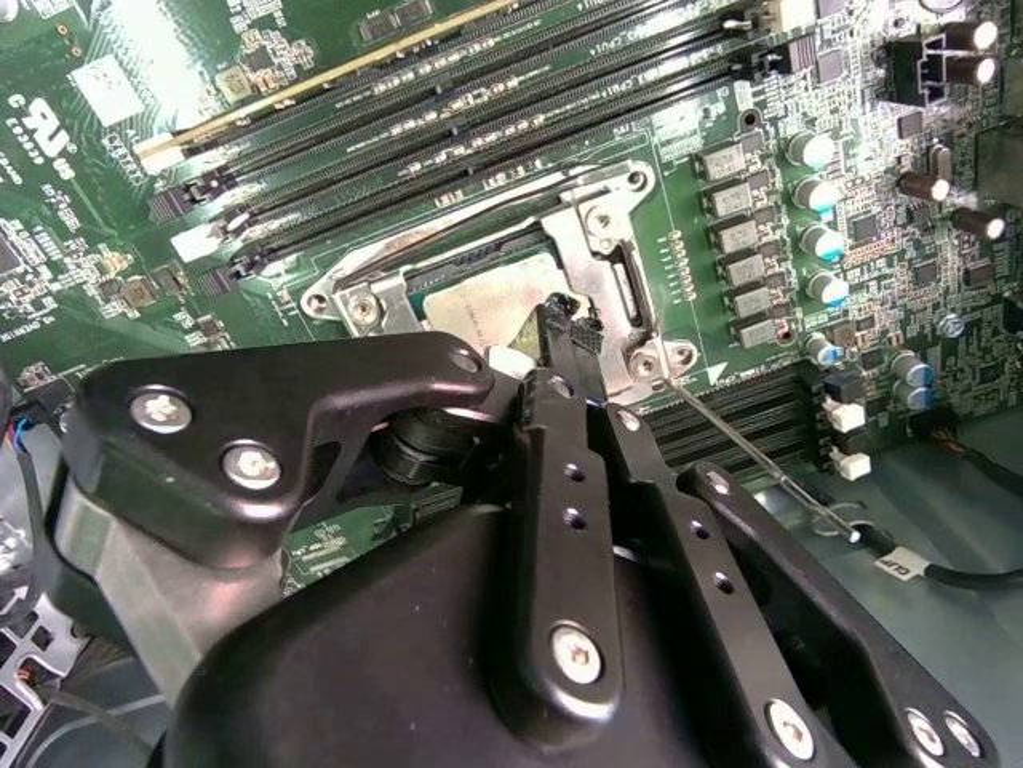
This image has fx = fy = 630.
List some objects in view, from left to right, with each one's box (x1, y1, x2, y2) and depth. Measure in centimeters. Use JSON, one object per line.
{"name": "green motherboard", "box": [0, 0, 1018, 442], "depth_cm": 17.1}
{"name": "silver metal bracket", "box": [0, 595, 86, 768], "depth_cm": 23.5}
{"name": "black cable", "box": [34, 686, 153, 757], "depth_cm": 22.9}
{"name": "silver metal bracket", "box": [302, 162, 699, 405], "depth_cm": 16.9}
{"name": "thin metal rod", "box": [673, 384, 860, 544], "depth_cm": 21.5}
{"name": "black cable", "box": [857, 525, 1023, 590], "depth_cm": 19.3}
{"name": "black cable", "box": [959, 443, 1023, 496], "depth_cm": 18.0}

